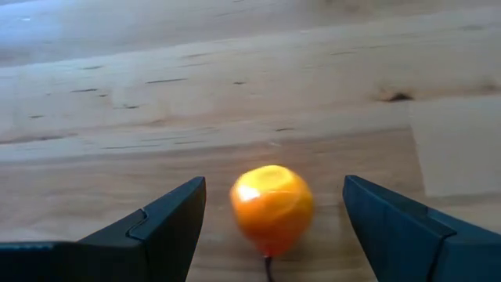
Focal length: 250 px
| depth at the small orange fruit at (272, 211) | 9.1 centimeters |
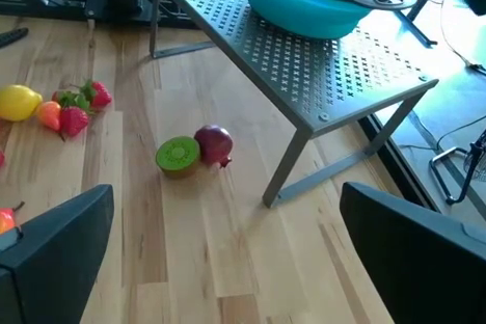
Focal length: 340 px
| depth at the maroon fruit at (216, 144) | 39.4 centimeters |
